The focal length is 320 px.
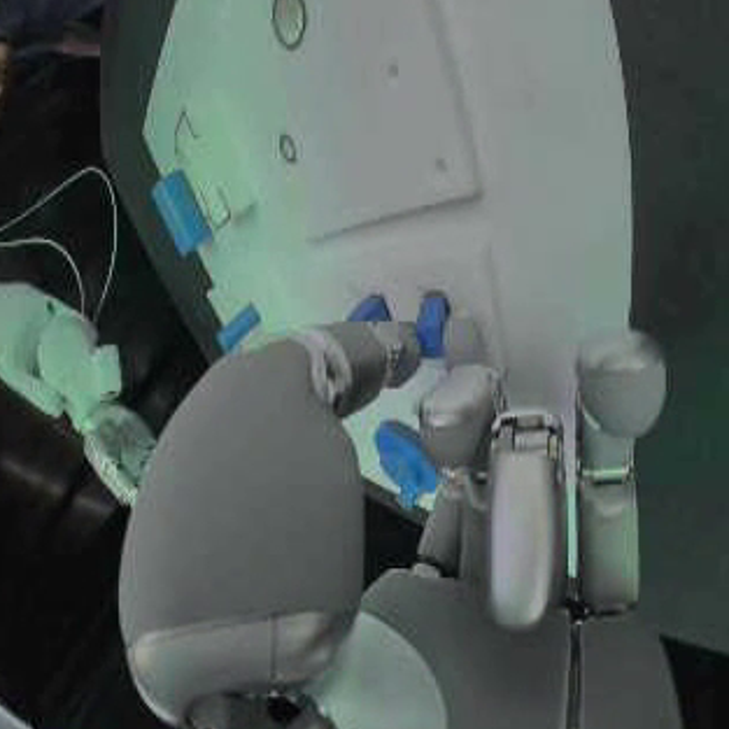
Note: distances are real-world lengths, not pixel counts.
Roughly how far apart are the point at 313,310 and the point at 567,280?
0.525ft

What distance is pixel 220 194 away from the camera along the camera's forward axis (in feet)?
0.604

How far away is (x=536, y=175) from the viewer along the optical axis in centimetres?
8.6

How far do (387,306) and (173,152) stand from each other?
0.792ft

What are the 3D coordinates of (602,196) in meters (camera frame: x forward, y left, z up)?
(0.074, -0.072, 0.043)

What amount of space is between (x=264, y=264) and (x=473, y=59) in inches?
7.34

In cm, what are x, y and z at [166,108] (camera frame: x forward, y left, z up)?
(20.8, 17.1, 17.4)

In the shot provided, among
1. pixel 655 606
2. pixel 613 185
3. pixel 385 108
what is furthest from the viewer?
pixel 655 606

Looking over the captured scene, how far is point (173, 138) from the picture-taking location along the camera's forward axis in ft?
0.739

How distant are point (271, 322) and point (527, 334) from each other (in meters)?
0.212

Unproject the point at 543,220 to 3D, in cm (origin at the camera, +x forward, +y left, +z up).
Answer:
(9.1, -6.0, 4.0)

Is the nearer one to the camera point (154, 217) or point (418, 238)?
point (418, 238)

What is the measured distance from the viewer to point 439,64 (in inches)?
3.22

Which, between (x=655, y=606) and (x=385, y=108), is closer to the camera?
(x=385, y=108)

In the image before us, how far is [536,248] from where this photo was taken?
98 millimetres

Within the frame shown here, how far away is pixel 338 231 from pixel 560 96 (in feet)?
0.376

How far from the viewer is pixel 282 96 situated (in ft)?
0.418

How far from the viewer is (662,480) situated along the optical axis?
105 millimetres

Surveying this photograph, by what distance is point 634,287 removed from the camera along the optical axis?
0.079 metres

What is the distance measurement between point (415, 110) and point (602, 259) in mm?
75

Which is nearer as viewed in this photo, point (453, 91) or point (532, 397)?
point (453, 91)

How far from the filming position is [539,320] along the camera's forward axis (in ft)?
0.366

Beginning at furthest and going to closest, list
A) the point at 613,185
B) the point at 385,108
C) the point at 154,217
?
the point at 154,217
the point at 385,108
the point at 613,185
